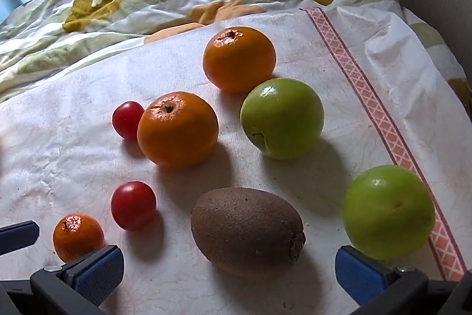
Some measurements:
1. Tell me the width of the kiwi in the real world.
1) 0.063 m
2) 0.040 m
1
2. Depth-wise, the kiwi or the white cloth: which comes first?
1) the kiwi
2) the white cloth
1
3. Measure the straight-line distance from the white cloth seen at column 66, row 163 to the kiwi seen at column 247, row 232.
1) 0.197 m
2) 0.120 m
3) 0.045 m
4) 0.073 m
1
